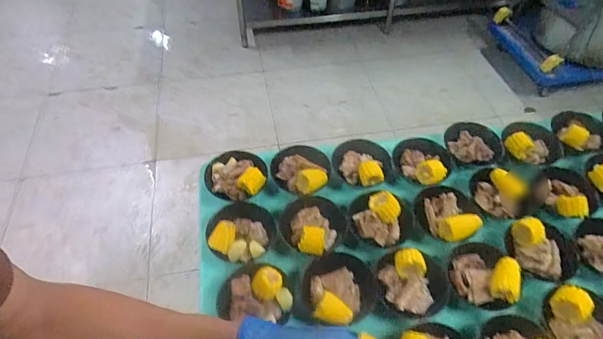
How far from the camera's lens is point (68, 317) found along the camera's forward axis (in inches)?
15.53

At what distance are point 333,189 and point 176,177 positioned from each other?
0.98 meters

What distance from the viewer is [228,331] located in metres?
0.39

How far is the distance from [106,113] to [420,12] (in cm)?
201.8

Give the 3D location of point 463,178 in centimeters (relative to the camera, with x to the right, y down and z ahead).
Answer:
(39.2, 2.2, 93.1)

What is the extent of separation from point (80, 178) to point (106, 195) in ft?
0.47

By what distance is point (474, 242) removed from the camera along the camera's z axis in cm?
78.9

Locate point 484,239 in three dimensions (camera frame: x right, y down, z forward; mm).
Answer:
(400, 152, 836)

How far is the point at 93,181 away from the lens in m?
1.59

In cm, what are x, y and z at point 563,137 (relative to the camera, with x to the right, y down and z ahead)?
(66.6, -8.2, 97.4)

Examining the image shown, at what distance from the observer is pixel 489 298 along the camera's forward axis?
73.8 cm

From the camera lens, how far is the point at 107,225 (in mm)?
1498

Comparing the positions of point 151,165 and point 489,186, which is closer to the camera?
point 489,186

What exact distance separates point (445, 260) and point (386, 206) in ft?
0.54

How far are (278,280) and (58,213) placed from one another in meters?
1.18

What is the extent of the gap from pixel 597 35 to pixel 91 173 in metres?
2.69

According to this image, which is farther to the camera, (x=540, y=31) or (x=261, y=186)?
(x=540, y=31)

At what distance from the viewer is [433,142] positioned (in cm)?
94.2

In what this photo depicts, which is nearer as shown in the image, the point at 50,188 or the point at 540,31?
the point at 50,188

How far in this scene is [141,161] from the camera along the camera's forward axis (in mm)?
1679

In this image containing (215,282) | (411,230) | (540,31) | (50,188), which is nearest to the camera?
(215,282)

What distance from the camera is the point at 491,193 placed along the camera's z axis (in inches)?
34.02

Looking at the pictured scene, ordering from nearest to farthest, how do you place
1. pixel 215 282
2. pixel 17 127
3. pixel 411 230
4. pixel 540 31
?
pixel 215 282 → pixel 411 230 → pixel 17 127 → pixel 540 31
